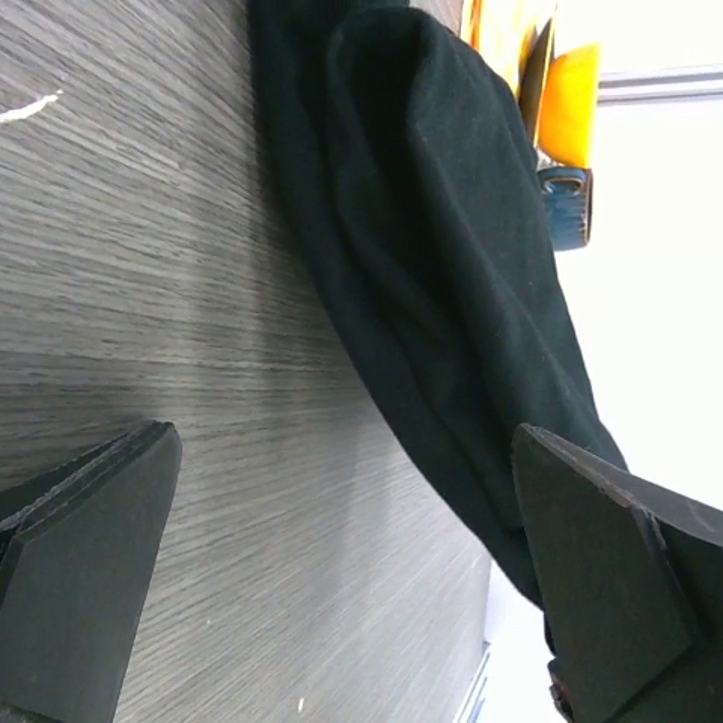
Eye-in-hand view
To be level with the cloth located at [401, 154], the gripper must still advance 8.0 centimetres.
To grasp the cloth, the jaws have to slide right.
